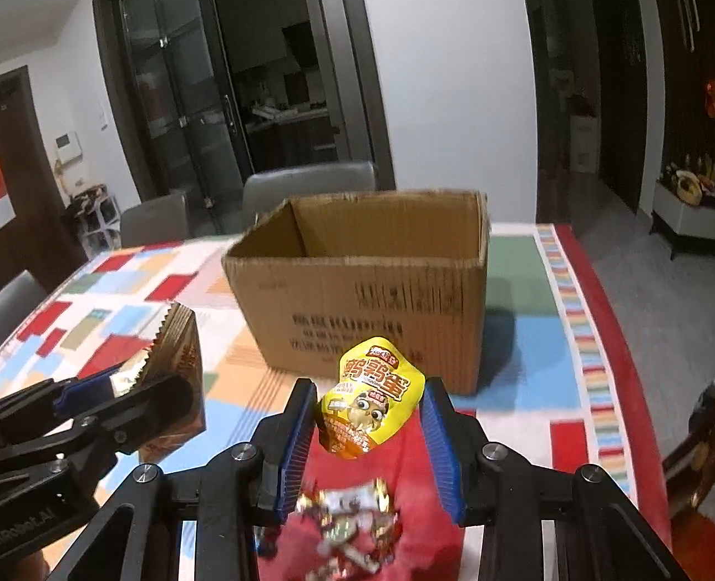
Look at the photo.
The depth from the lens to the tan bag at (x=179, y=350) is 12.6 cm.
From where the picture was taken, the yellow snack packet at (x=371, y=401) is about 10.9 cm away.
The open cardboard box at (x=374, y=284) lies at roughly 25.5 cm from the camera.
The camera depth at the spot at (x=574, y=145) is 260.2 cm.
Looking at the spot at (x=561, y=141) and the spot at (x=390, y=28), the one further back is the spot at (x=561, y=141).
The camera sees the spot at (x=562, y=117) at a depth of 258.5 cm.
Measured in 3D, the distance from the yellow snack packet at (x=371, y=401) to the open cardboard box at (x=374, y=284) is 15.2 cm.
